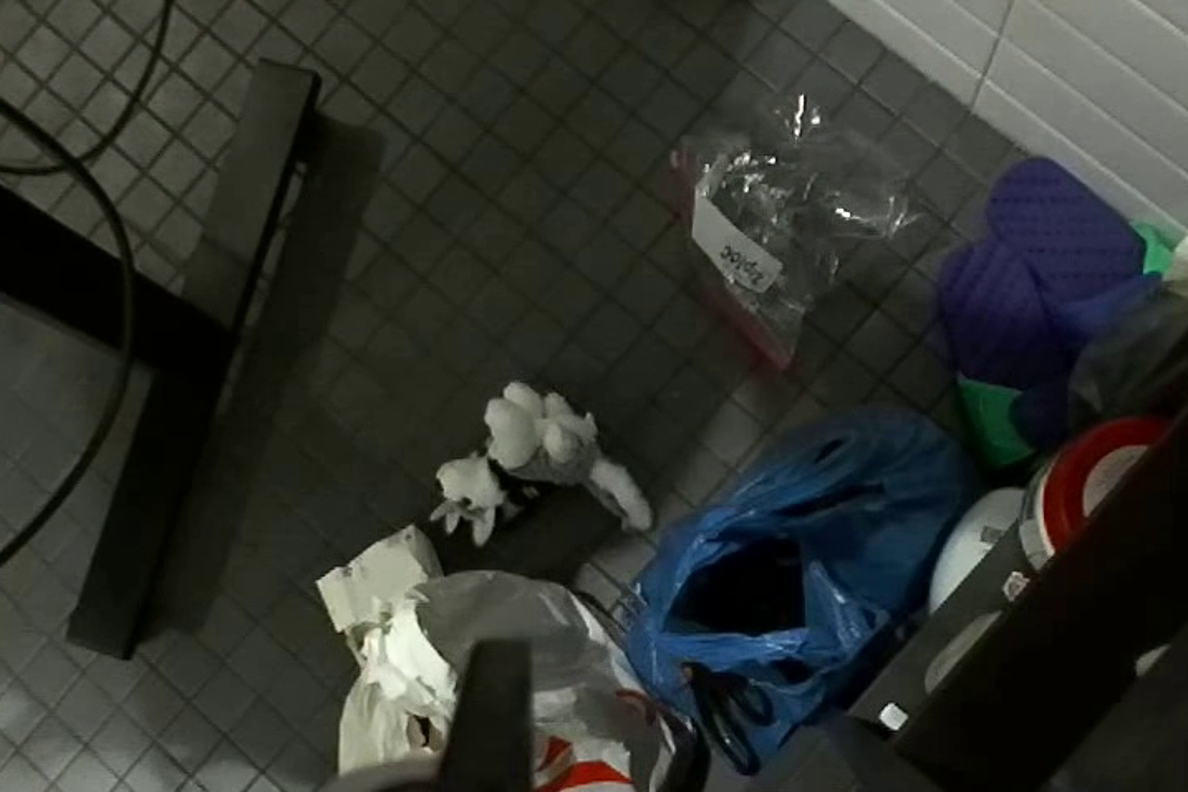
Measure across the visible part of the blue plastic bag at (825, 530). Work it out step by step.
Actual size ≈ 32.9 cm
Endpoints: (672, 707), (923, 417)
Size in the image = sqrt((923 - 672)^2 + (707 - 417)^2) = 384 px
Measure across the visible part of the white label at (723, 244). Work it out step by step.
Actual size ≈ 10.1 cm
Endpoints: (690, 215), (771, 286)
Size in the image = sqrt((771 - 690)^2 + (286 - 215)^2) = 108 px
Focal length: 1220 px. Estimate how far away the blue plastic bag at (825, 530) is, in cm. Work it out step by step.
Distance = focal length * actual size / size in the image = 1220 * 32.9 / 384 = 104.5 cm
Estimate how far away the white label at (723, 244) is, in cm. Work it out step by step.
Distance = focal length * actual size / size in the image = 1220 * 10.1 / 108 = 114.1 cm
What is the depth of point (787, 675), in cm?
97.1
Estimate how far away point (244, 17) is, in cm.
125.4
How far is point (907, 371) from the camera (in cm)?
115.2
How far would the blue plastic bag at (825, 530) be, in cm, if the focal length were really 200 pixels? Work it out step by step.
Distance = focal length * actual size / size in the image = 200 * 32.9 / 384 = 17.1 cm
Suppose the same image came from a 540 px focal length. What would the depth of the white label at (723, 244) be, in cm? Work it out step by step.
Distance = focal length * actual size / size in the image = 540 * 10.1 / 108 = 50.5 cm
